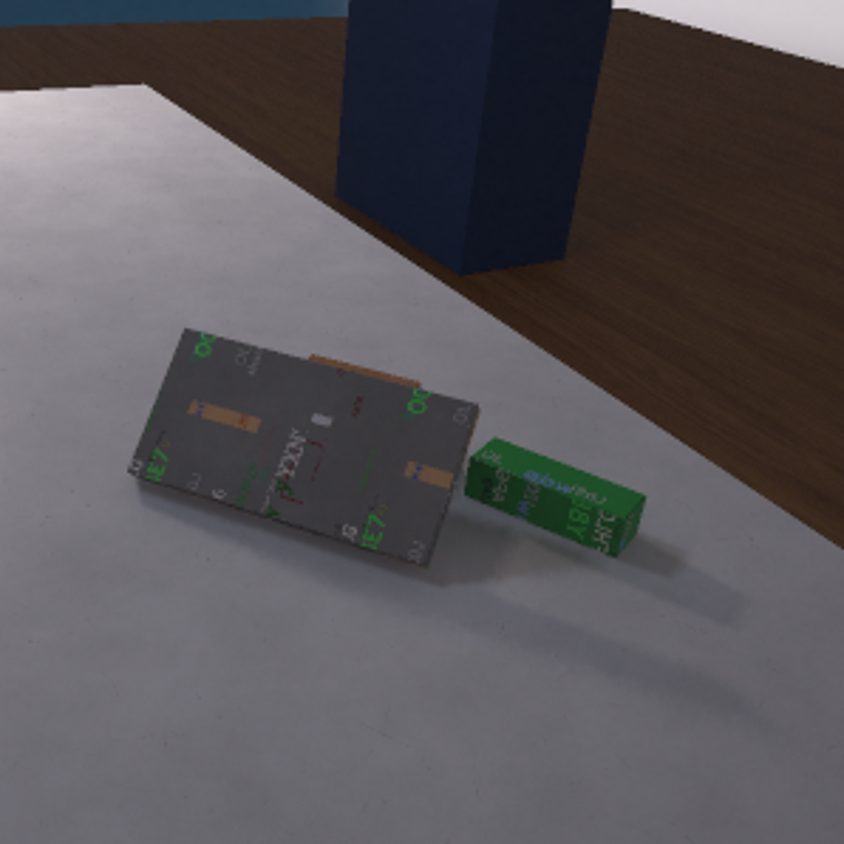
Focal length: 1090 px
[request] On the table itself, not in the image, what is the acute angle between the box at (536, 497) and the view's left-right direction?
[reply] 31 degrees
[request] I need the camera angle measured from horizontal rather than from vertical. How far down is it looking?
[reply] 29 degrees
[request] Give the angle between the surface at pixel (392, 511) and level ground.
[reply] 45 degrees
